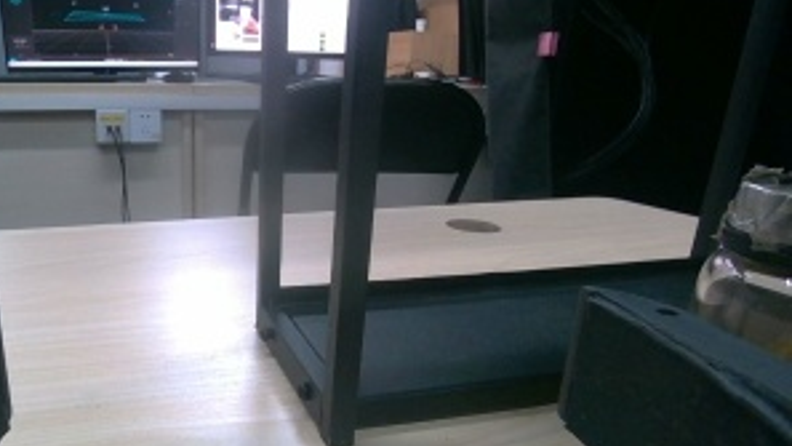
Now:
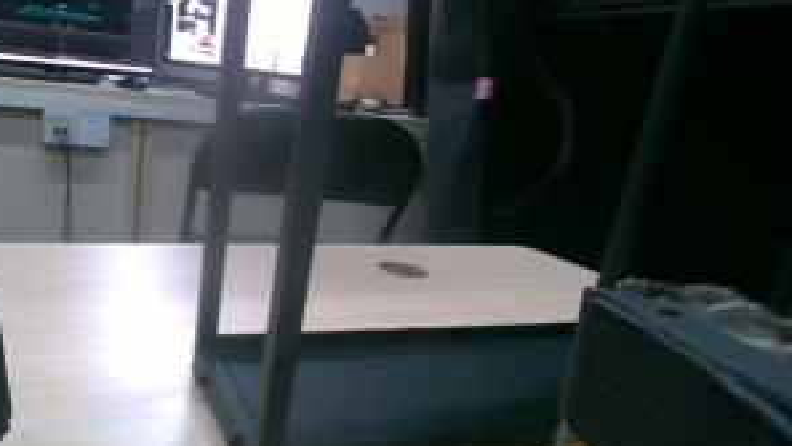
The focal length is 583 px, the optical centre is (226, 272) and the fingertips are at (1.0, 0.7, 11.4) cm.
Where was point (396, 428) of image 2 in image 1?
[481, 369]
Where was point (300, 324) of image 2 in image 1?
[366, 276]
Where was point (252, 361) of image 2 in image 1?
[318, 313]
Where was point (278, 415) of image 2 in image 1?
[349, 364]
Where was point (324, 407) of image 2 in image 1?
[399, 352]
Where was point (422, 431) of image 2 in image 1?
[511, 371]
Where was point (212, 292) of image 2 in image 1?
[271, 253]
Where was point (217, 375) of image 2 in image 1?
[282, 327]
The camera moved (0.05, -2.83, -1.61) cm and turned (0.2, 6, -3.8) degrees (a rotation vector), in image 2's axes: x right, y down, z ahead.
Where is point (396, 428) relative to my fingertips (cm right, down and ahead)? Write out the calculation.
In image 1: (481, 369)
Lens distortion: small
Corrected for the turn = (481, 369) rotated by (-0.2, -6, 3.8) degrees = (405, 381)
Parallax in y = 381 - 428 = -47 px
Pixels from centre = 381 - 272 = 109 px
Depth = (focal length * move down - pixels from centre * move ahead) / parallax = (583 * (-2.83) - 109 * (-1.61)) / (-47) = (-1649.89 - (-175.49)) / (-47) = -1474.4 / (-47) = 31.4 cm
Right of the camera = (x - centre x) * depth / focal length = (396 - 226) * 31.4 / 583 = 9.2 cm
Down from the camera = (y - centre y) * depth / focal length = (428 - 272) * 31.4 / 583 = 8.4 cm
From the fingertips = (right, down, depth) - fingertips = (9.2, 8.4, 31.4) - (1.0, 0.7, 11.4) = (8.2, 7.7, 20.0) cm
Between the fingers? no
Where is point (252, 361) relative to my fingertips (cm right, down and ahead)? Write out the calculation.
In image 1: (318, 313)
Lens distortion: small
Corrected for the turn = (318, 313) rotated by (-0.2, -6, 3.8) degrees = (253, 319)
Parallax in y = 319 - 361 = -42 px
Pixels from centre = 319 - 272 = 47 px
Depth = (focal length * move down - pixels from centre * move ahead) / parallax = (583 * (-2.83) - 47 * (-1.61)) / (-42) = (-1649.89 - (-75.67)) / (-42) = -1574.22 / (-42) = 37.5 cm
Right of the camera = (x - centre x) * depth / focal length = (252 - 226) * 37.5 / 583 = 1.7 cm
Down from the camera = (y - centre y) * depth / focal length = (361 - 272) * 37.5 / 583 = 5.7 cm
From the fingertips = (right, down, depth) - fingertips = (1.7, 5.7, 37.5) - (1.0, 0.7, 11.4) = (0.7, 5.0, 26.1) cm
Between the fingers? no
